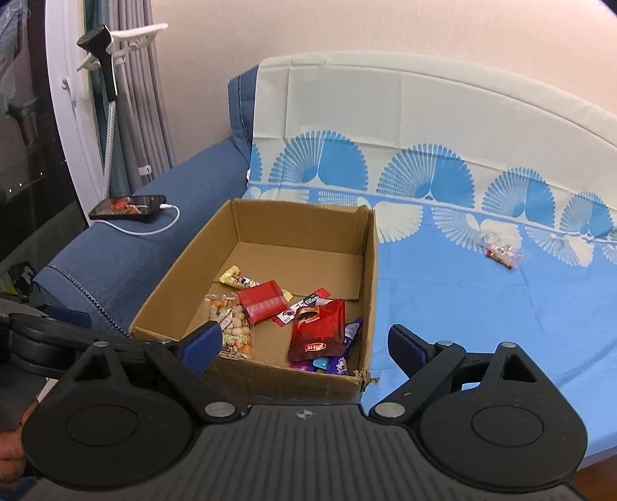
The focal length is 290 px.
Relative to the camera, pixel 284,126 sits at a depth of 74.4 cm.
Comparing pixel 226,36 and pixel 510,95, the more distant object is pixel 226,36.
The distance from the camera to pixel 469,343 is 40.8 cm.
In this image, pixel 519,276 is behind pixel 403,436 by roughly 46.7 cm.
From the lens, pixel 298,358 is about 36.6 cm away.
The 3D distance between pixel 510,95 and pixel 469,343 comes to 67.8 cm.
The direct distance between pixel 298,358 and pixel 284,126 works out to 62.9 cm.
